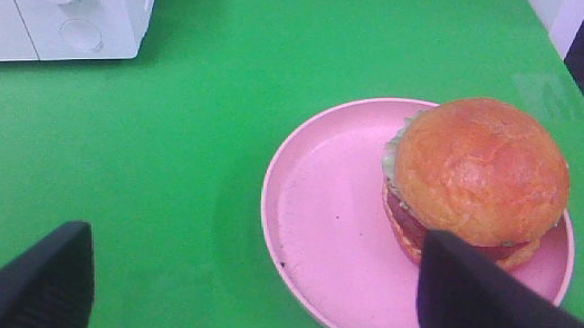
end effector approach distance the round pink plate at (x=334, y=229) - 0.238 meters.
the glossy golden-brown burger left/right of gripper - Right.
forward distance from the gripper tips along the approach axis to the glossy golden-brown burger - 0.173 meters.
